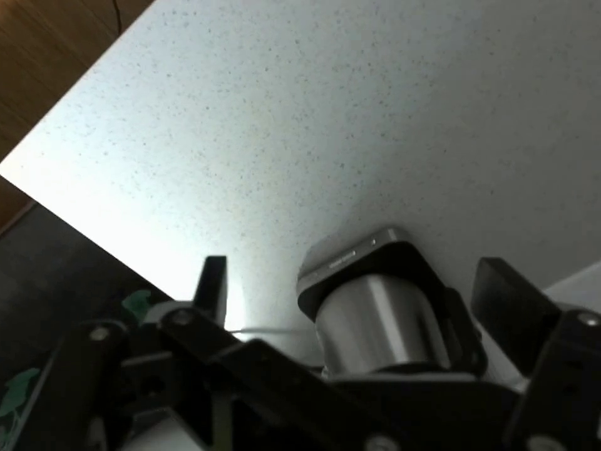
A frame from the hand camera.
Can you estimate how far the coffee maker at (380,319) is from the spot at (372,198)? Tell me briefly.
Answer: The distance is about 0.145 m.
Can you estimate how far the spot at (420,307) is from the spot at (545,61)? Tell me briefly.
Answer: The distance is about 0.296 m.
Can you estimate how far the spot at (71,279) is from the spot at (248,322)? Tell me briefly.
Answer: The distance is about 0.626 m.
Can you estimate how far the spot at (302,93) is from the spot at (69,317)? Tell me briefly.
Answer: The distance is about 0.969 m.
Work out how far the coffee maker at (380,319) is from the camera's viewpoint. Tell me briefly.
Answer: It's 0.540 m away.
Is the spot at (69,317) set back farther from the camera than the spot at (545,61)? Answer yes or no.
Answer: Yes.
